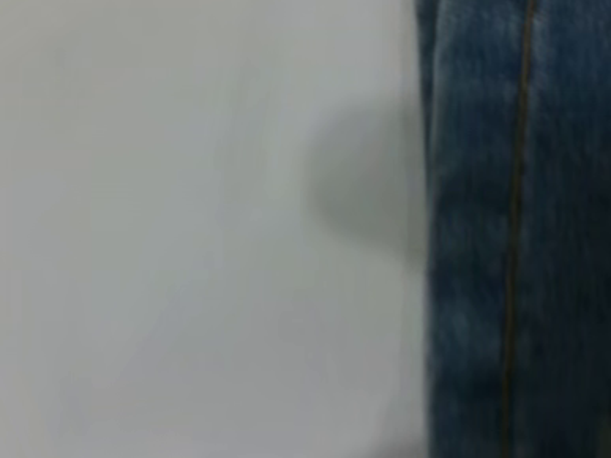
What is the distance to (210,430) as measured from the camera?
0.183 meters

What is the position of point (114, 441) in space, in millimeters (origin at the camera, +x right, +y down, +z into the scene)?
(-37, 41, 186)

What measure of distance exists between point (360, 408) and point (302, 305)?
2.2 centimetres

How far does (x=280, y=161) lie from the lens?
189mm

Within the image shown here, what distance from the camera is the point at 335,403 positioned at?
18.0cm

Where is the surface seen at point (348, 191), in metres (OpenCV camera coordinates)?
(0.008, -0.007, 0.186)

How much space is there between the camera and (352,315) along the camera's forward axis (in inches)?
7.18

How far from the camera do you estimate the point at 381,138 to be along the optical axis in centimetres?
18.7

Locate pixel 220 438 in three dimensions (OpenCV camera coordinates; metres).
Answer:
(-0.016, 0.040, 0.182)

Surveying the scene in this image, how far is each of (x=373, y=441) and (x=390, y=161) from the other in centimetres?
5.3

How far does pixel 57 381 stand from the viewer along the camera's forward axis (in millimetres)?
190

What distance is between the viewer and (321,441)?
17.9 cm

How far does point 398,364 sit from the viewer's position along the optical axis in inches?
7.10

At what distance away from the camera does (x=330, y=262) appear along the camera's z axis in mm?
184
